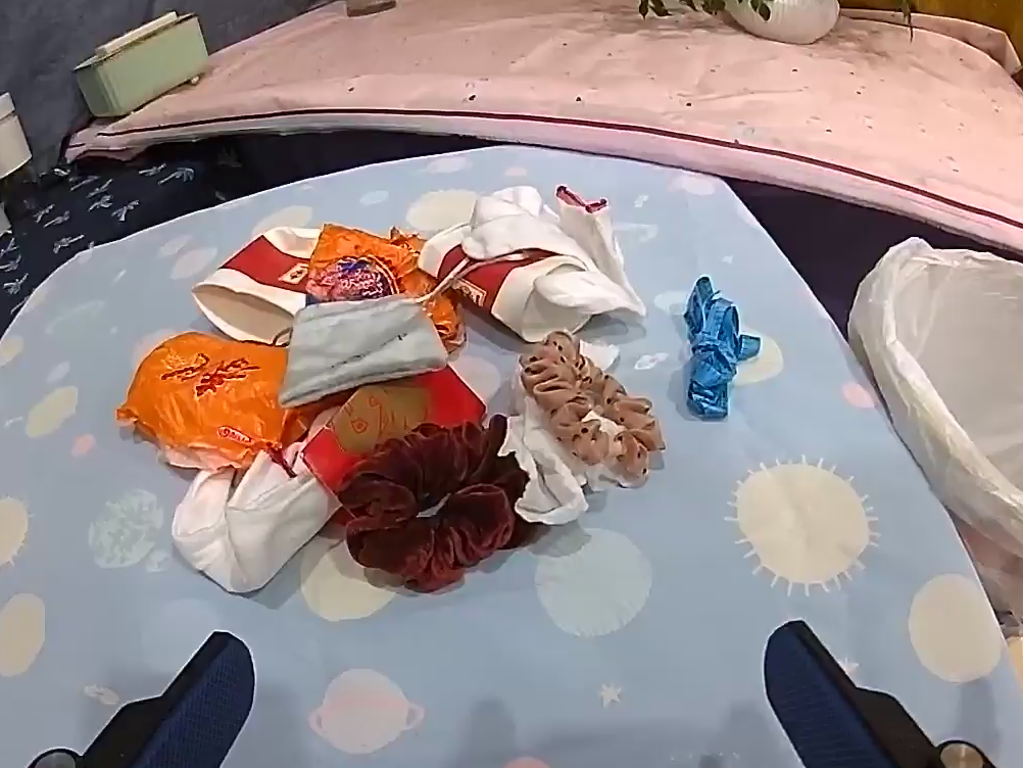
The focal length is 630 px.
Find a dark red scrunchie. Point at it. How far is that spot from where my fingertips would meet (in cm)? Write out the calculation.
Where the fingertips would meet: at (503, 609), depth ≈ 13.1 cm
Dark red scrunchie: at (426, 509), depth ≈ 25.1 cm
Forward = object depth - fingertip depth = 25.1 - 13.1 = 12.0 cm
Right of the fingertips ≈ -3.1 cm
Down from the fingertips ≈ -0.9 cm
Straight-line distance = sqrt(forward^2 + right^2 + down^2) = sqrt(12.0^2 + (-3.1)^2 + (-0.9)^2) = 12.4 cm
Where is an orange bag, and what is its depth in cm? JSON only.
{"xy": [204, 394], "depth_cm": 29.5}
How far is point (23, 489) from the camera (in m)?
0.322
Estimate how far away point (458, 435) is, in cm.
25.7
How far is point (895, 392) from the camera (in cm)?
27.3
